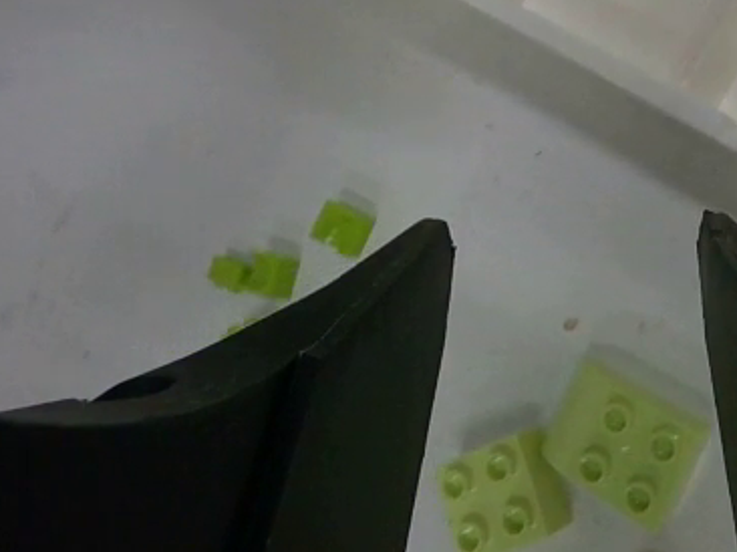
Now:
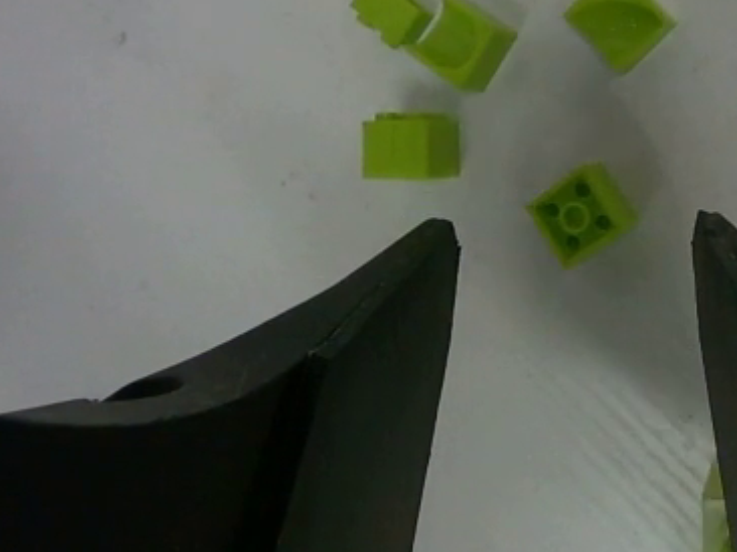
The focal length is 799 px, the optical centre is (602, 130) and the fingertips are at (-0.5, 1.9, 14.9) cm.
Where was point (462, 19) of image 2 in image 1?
[264, 261]
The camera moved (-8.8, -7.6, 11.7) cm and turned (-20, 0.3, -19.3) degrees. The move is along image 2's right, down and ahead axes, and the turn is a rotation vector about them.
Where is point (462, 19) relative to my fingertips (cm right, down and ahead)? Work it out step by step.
Same point in image 1: (264, 261)
Lens distortion: small
Corrected for the turn = (264, 261) rotated by (20, -0.3, 19.3) degrees = (272, -141)
Parallax in x = 272 - 462 = -190 px
Pixels from centre = 272 - 602 = -330 px
Depth = (focal length * move right - pixels from centre * move ahead) / parallax = (799 * (-8.8) - (-330) * 11.7) / (-190) = (-7031.2 - (-3861)) / (-190) = -3170.2 / (-190) = 16.7 cm
Right of the camera = (x - centre x) * depth / focal length = (462 - 602) * 16.7 / 799 = -2.9 cm
Down from the camera = (y - centre y) * depth / focal length = (19 - 130) * 16.7 / 799 = -2.3 cm
Offset = (right, down, depth) - fingertips = (-2.9, -2.3, 16.7) - (-0.5, 1.9, 14.9) = (-2.4, -4.2, 1.8) cm
Between the fingers? no
